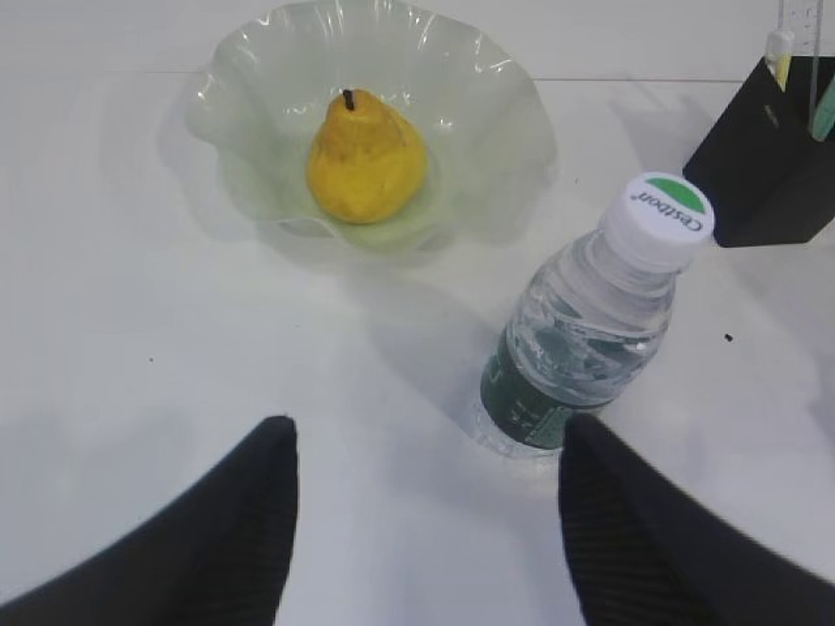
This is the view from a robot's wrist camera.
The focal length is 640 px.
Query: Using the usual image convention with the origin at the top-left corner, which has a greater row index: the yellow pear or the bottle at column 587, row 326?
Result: The bottle
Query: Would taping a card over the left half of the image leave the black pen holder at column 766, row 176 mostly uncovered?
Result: Yes
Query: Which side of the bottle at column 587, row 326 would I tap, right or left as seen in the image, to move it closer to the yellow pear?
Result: Right
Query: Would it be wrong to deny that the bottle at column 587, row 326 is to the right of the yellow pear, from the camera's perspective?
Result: Yes
